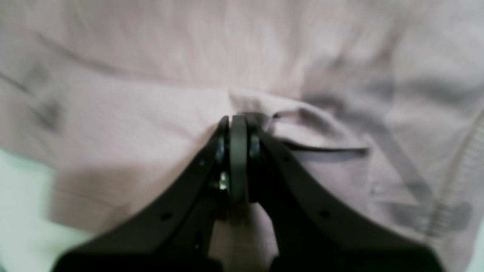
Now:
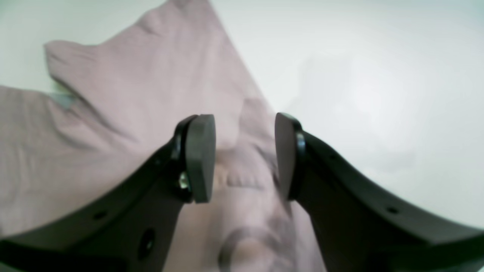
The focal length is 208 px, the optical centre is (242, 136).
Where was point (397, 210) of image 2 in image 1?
on the gripper
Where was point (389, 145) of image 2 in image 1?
out of view
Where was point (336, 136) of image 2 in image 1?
out of view
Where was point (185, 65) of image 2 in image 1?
out of view
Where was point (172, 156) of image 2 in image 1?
on the gripper
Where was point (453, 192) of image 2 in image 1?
out of view
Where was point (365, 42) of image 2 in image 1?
out of view
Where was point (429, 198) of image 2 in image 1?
out of view
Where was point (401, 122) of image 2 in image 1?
out of view
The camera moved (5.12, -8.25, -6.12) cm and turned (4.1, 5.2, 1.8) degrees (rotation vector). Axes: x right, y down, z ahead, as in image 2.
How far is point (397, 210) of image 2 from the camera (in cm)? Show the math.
In image 1: it moves with the camera, so can't triangulate
Depth ≈ 5.2 cm
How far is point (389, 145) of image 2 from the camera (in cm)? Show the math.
In image 1: out of view, so can't triangulate
Depth ≈ 19.5 cm
